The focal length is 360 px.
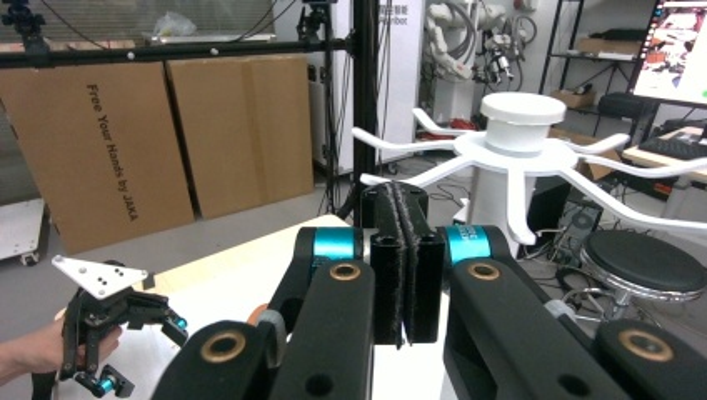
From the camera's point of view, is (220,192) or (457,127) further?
(457,127)

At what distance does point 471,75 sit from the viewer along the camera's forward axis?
9.661ft

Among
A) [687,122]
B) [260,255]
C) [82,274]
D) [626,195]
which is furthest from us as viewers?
[626,195]

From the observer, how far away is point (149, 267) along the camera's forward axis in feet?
5.849

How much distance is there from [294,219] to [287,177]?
0.323 meters

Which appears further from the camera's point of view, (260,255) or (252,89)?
(252,89)

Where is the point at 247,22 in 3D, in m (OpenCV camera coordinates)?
(-0.855, -1.422, 2.901)

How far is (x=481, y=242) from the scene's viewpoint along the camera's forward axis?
3.29 inches

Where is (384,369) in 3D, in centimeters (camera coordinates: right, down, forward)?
(4.4, 24.5, 52.1)

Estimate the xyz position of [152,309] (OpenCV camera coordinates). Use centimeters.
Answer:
(-27.0, 14.8, 48.3)

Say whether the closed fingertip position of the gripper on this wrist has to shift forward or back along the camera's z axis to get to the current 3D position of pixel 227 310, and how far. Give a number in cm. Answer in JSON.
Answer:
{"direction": "forward", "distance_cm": 51.5}

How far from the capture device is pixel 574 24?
294.4 cm

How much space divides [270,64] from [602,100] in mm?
2429

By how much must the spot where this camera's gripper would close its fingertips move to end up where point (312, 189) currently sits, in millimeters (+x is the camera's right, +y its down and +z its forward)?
(-297, -76, 2427)

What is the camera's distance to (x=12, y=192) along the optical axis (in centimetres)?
226.2

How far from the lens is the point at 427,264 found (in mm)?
79

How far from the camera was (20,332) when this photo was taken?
1.435 meters

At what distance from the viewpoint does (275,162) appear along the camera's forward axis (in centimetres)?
230.2

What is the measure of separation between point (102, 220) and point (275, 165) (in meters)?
0.980

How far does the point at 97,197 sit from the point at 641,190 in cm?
342.0

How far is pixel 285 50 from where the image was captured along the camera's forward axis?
1.369 m

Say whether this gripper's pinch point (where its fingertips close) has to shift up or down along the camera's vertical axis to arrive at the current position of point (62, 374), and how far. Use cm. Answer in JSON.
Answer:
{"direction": "down", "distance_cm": 18.1}

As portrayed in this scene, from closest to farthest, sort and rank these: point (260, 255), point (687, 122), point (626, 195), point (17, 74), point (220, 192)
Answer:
point (260, 255), point (17, 74), point (687, 122), point (220, 192), point (626, 195)

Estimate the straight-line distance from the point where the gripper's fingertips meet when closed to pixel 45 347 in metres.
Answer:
0.532

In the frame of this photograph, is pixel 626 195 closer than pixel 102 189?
No

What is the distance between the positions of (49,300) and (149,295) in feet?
5.137

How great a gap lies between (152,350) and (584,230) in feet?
5.860
